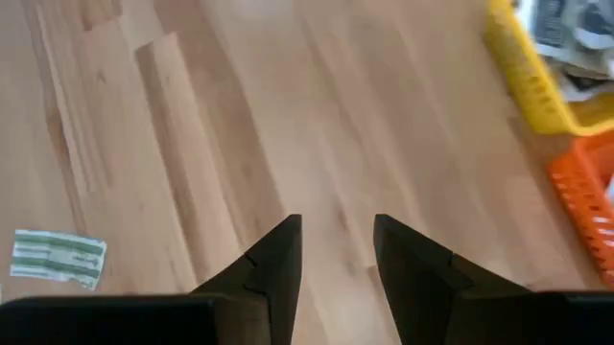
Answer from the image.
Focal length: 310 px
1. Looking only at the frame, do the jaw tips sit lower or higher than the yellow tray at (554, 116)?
The jaw tips are lower in the frame.
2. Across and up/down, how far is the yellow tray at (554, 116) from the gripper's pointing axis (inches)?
Shift 5.2 in right and 0.9 in up.
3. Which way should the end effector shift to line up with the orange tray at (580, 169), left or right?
My answer: right.
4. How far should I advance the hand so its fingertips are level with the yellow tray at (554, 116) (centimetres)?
8.4 cm along the approach axis.
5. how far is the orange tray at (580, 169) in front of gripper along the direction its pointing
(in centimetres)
6.6 cm along the approach axis.
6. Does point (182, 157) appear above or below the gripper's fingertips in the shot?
In the shot, point (182, 157) is above the gripper's fingertips.
